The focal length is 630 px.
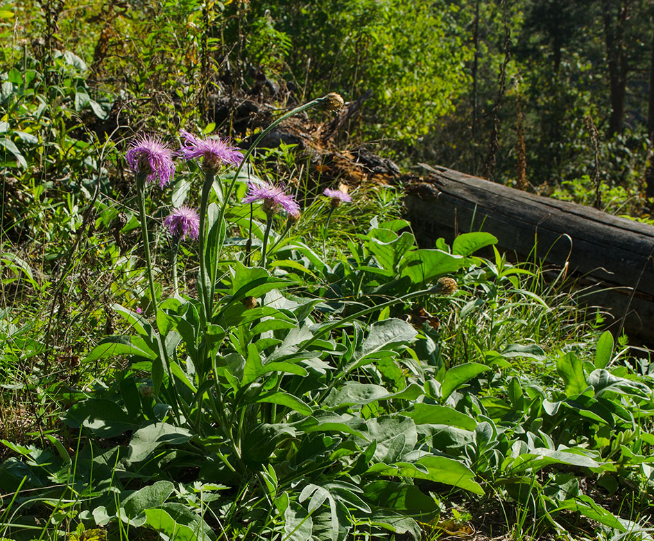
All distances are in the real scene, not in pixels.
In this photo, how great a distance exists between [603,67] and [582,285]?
67.3ft

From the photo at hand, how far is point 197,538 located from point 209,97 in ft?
10.8

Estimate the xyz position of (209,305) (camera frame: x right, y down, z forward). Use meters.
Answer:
(-0.29, 0.09, 1.53)

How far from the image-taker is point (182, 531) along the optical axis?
143 cm

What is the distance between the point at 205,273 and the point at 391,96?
632 cm

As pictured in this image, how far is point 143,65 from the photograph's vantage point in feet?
12.3

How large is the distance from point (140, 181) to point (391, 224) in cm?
142

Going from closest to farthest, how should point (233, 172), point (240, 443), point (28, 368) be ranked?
1. point (240, 443)
2. point (28, 368)
3. point (233, 172)

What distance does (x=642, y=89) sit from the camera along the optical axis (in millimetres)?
26088

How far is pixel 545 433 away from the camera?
216 cm

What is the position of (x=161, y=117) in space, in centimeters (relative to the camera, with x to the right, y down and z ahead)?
(-81, -75, 309)

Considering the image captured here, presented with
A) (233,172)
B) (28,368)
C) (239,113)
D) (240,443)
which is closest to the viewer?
(240,443)

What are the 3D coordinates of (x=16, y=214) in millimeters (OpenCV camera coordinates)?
(-1371, -247, 2766)

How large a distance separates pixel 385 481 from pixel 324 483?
18 centimetres

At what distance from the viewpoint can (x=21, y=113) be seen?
2848 mm

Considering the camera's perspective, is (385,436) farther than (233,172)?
No

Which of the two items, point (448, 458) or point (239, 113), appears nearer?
point (448, 458)

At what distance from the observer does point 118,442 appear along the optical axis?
6.33 ft

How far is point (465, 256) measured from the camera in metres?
2.71

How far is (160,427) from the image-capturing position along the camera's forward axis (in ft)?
5.24

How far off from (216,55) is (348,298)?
3814 millimetres

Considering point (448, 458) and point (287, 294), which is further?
point (287, 294)

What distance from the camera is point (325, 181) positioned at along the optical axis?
4325 mm
